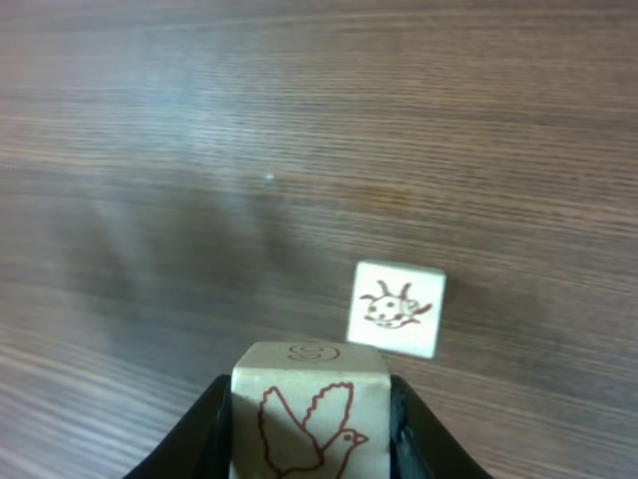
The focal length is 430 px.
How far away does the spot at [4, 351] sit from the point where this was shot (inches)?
12
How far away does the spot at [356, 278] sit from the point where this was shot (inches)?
9
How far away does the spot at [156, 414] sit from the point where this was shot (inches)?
11
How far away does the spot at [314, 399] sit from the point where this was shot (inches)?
3
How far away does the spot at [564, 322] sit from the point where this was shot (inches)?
9
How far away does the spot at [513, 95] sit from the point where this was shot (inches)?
9
